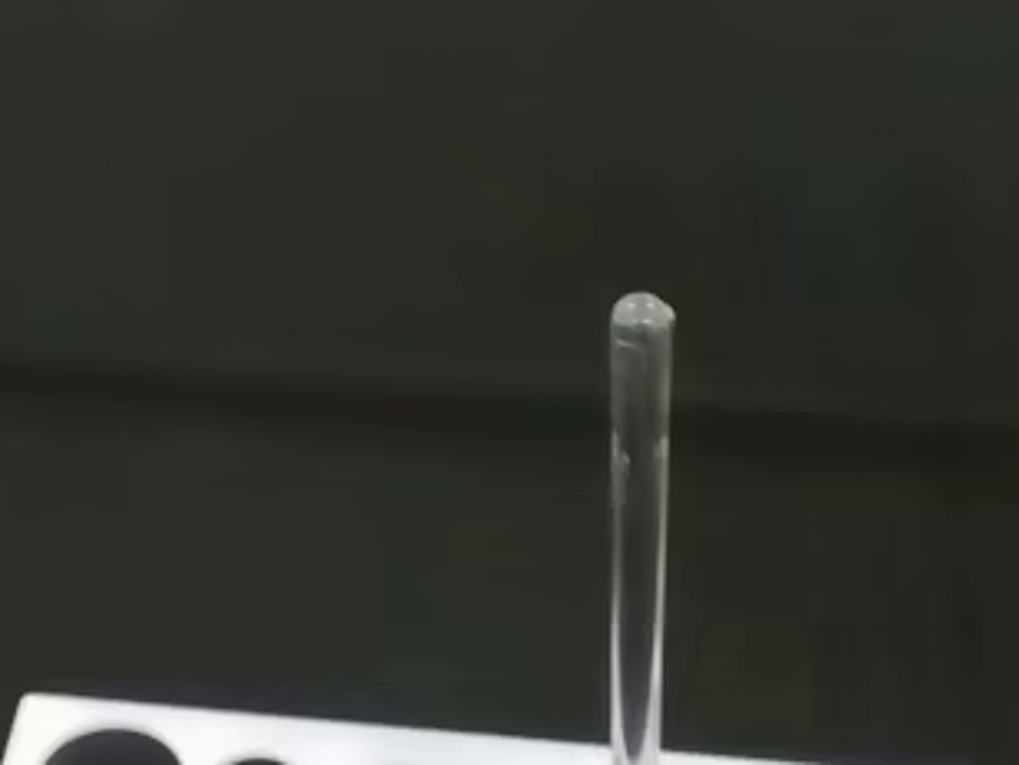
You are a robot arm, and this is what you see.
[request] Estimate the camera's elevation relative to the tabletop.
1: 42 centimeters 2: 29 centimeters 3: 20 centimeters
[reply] 1
